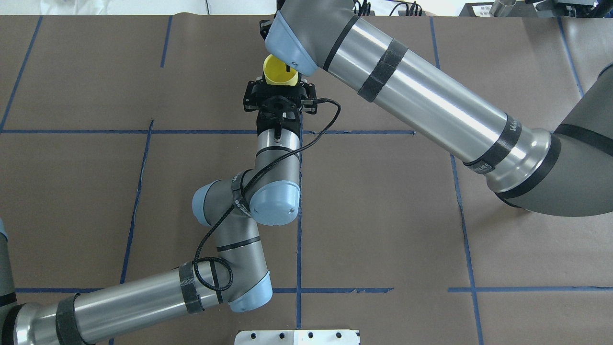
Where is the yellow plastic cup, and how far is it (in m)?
(275, 73), 0.635 m
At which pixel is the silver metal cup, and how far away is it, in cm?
(499, 8), 107.6 cm
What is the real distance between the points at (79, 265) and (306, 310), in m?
0.529
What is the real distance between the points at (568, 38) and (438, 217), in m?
0.737
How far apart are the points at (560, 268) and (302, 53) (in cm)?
80.0
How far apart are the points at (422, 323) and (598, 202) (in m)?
0.471
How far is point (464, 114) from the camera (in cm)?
38.8
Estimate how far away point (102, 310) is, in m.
0.483
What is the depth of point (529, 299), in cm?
75.5
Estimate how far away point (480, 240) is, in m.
0.798
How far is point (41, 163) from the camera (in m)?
0.859
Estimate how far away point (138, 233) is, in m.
0.796
